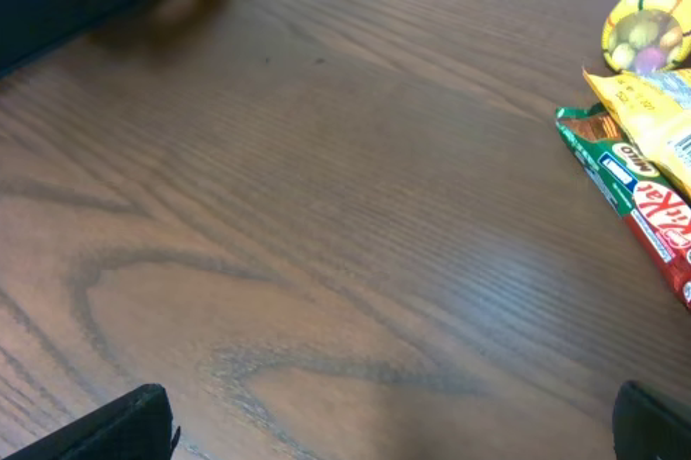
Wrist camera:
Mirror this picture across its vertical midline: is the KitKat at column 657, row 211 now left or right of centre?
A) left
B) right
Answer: A) left
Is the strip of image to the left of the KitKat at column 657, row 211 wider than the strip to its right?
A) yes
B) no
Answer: A) yes
